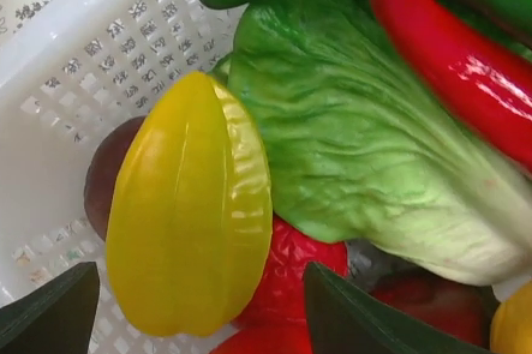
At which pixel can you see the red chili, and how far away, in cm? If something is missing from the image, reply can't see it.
(x=467, y=65), 13.5 centimeters
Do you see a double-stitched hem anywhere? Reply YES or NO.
NO
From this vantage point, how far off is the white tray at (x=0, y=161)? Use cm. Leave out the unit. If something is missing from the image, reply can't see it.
17.1
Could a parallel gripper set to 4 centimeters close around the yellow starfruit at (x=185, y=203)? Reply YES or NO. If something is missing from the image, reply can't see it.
NO
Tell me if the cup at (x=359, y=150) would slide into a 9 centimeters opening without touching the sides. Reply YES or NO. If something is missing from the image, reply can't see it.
can't see it
